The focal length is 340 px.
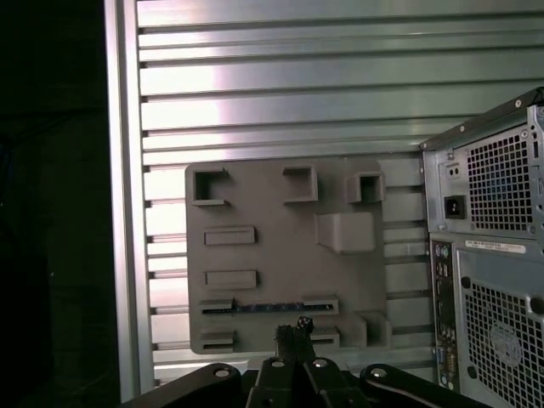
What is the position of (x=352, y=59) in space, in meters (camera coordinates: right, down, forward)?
(0.094, -0.171, 0.385)

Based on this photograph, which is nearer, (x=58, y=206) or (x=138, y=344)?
(x=138, y=344)

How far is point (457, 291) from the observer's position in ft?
1.049

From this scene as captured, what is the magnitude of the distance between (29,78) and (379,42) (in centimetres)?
131.5

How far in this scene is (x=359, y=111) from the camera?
383 mm

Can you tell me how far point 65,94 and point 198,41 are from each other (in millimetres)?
1059

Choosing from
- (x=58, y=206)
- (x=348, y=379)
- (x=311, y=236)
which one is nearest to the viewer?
(x=348, y=379)

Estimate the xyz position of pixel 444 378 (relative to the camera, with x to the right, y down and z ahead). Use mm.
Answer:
(184, 180, 353)

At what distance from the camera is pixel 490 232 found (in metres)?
0.290

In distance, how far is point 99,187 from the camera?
3.832 feet

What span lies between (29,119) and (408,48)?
1.290m

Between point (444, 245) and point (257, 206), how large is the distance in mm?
198

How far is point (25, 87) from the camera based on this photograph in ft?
3.928

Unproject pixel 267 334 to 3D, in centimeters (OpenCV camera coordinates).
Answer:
(-0.4, 13.8, 36.7)

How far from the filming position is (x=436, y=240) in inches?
14.20

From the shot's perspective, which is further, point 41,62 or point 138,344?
point 41,62

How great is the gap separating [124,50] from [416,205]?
378mm

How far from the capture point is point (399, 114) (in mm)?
385

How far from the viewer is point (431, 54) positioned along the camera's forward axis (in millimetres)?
388

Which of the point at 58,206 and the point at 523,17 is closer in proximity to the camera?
the point at 523,17

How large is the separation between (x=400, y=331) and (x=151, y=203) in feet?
1.037

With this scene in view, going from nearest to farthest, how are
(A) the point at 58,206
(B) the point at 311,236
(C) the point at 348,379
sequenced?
(C) the point at 348,379 → (B) the point at 311,236 → (A) the point at 58,206

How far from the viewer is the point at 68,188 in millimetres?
1168
